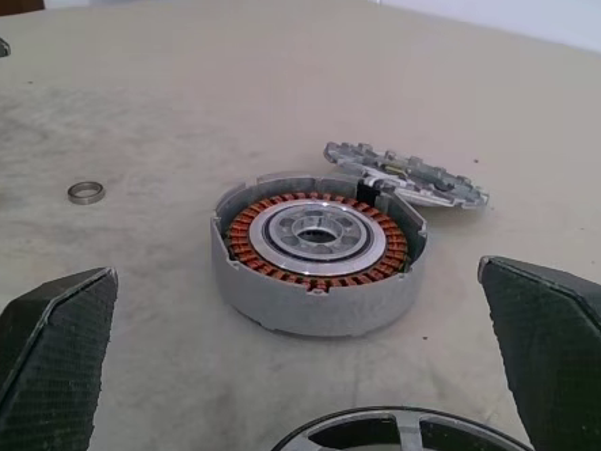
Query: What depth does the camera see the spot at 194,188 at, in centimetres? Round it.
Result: 30 centimetres
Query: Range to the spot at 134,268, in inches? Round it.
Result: 9 inches
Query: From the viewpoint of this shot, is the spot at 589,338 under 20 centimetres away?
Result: yep
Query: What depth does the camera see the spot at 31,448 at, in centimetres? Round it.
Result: 6 centimetres
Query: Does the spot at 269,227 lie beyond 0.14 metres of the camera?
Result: yep
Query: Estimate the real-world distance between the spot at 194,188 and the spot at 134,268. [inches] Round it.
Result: 3 inches
